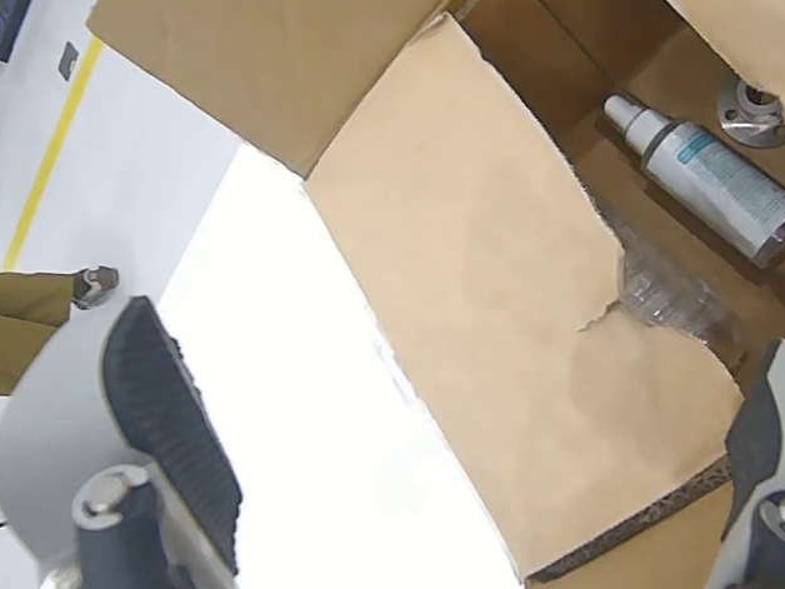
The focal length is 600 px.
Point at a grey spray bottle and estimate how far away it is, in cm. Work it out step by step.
Pixel: (710, 181)
Endpoints: (680, 203), (724, 145)
Apparent size = √((724 - 680)² + (203 - 145)²) = 73 px
True size ≈ 4.0 cm
Depth = focal length × true size / apparent size = 600 × 4.0 / 73 = 32.9 cm
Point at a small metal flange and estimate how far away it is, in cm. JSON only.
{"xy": [753, 110], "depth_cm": 34.1}
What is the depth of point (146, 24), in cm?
28.5
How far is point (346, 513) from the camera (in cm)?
51.7
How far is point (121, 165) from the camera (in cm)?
186.7
